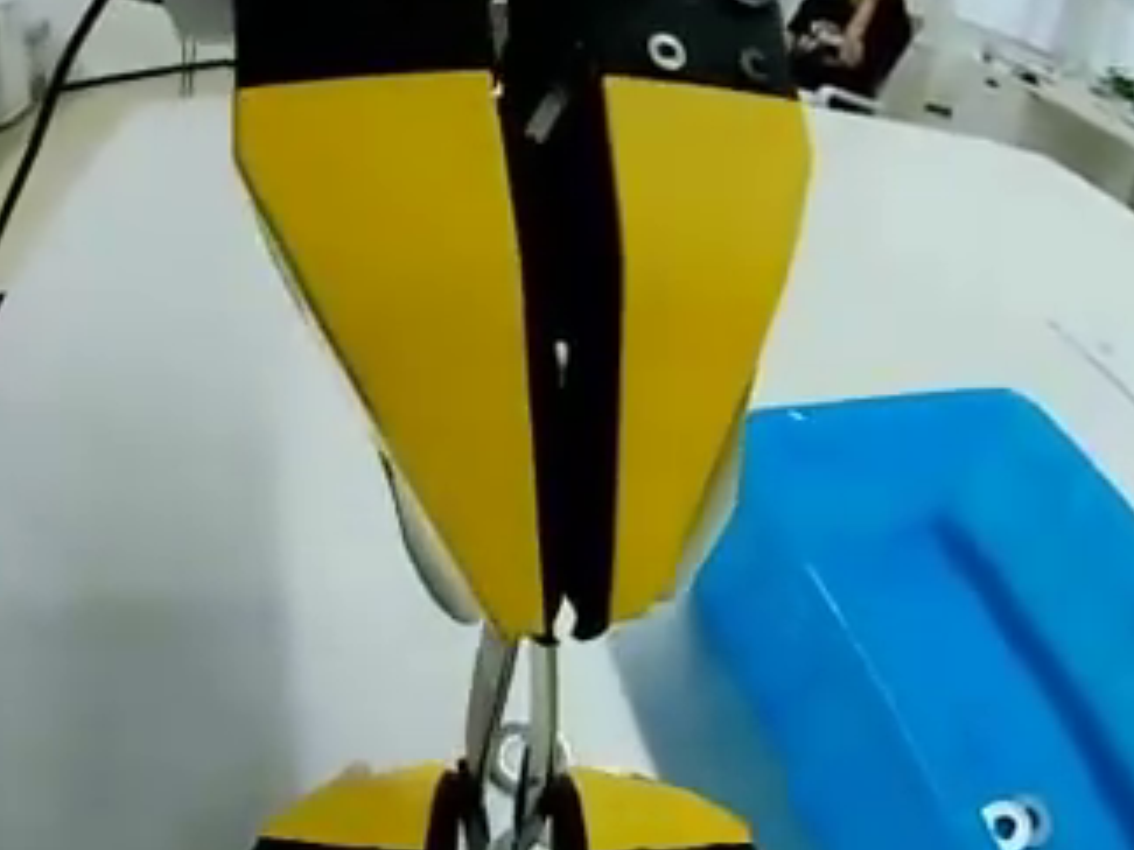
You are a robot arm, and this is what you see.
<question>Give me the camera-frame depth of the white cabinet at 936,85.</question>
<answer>3.230 m.</answer>
